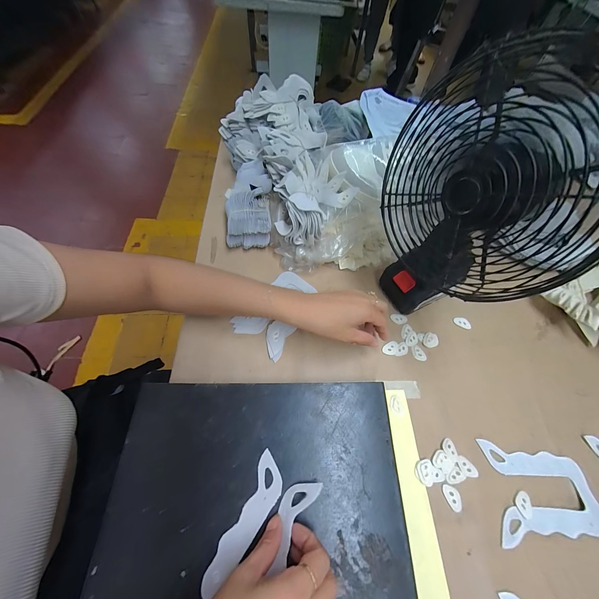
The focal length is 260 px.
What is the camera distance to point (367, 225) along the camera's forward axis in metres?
0.43

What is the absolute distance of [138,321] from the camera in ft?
3.83

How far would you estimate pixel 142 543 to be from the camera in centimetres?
24.7

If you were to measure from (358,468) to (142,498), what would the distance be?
0.751 ft

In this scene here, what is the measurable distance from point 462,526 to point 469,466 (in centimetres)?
6.1

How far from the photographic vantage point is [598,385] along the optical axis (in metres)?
0.37

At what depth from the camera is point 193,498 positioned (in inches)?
10.45

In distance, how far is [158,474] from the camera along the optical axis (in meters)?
0.27

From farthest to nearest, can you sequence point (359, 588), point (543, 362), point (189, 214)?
point (189, 214)
point (543, 362)
point (359, 588)

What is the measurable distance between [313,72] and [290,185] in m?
1.93

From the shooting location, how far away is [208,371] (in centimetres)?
34.7

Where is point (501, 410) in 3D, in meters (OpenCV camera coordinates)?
(0.276, 0.152, 0.349)

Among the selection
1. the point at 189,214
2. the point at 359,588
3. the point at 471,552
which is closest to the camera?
the point at 359,588

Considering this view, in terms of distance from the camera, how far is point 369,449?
29.6 cm

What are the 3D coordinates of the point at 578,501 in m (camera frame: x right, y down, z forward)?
(0.323, 0.234, 0.296)

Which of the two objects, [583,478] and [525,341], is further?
[525,341]

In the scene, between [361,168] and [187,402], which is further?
[361,168]

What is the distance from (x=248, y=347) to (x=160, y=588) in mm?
244

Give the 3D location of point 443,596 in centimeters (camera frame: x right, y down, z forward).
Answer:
(14.3, 29.4, 25.3)

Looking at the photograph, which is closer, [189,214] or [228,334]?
[228,334]

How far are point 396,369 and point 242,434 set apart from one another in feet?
0.73

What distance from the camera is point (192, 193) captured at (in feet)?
4.90

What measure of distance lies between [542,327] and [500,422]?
7.34 inches
